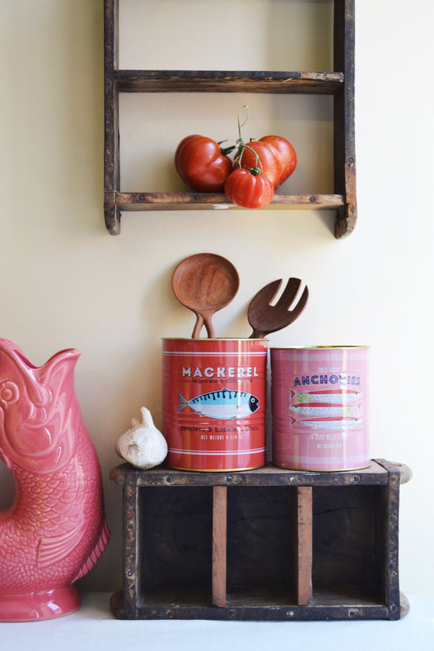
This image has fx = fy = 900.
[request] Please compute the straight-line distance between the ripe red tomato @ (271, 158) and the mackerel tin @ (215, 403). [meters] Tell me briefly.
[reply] I get 0.292 metres.
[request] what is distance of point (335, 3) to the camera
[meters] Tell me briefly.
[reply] Roughly 1.101 metres.
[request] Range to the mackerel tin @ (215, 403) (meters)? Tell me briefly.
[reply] It's 0.984 metres away.
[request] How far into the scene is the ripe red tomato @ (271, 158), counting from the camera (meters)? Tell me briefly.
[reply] Close to 1.040 metres.
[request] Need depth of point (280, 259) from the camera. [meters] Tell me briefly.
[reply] I'd say 1.108 metres.
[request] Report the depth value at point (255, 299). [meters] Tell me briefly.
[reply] Estimated at 1.093 metres.
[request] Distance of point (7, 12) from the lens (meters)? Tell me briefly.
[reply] It's 1.110 metres away.
